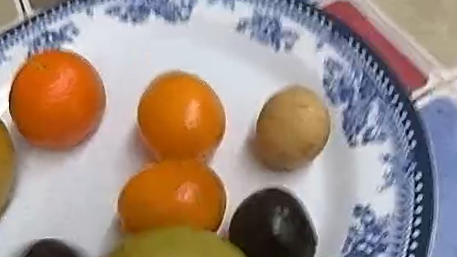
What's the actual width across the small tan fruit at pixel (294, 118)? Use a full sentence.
From the image, the width of the small tan fruit at pixel (294, 118) is estimated at 30 mm.

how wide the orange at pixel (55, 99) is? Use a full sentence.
From the image, the width of the orange at pixel (55, 99) is estimated at 38 mm.

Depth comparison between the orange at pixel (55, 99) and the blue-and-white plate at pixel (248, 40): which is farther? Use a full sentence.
Measured from the camera, the farther of the orange at pixel (55, 99) and the blue-and-white plate at pixel (248, 40) is the blue-and-white plate.

